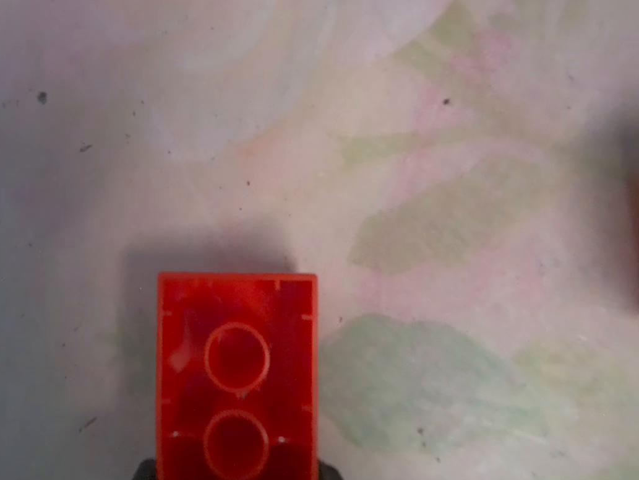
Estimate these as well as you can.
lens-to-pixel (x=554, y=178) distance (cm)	10.4
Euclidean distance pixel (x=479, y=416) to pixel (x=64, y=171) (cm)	11.6
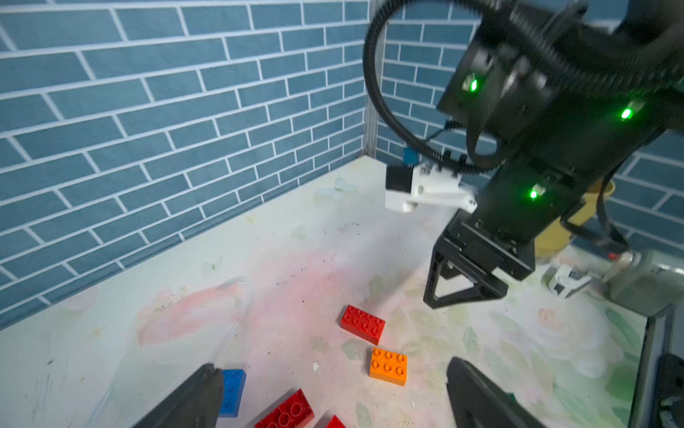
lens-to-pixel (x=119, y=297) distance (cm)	43.4
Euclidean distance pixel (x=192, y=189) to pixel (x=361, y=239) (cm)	38.4
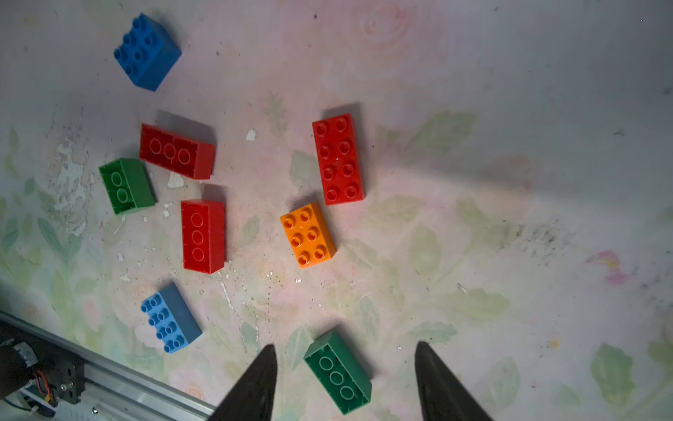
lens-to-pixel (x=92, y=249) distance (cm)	29.4
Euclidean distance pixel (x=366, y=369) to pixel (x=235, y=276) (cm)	16.3
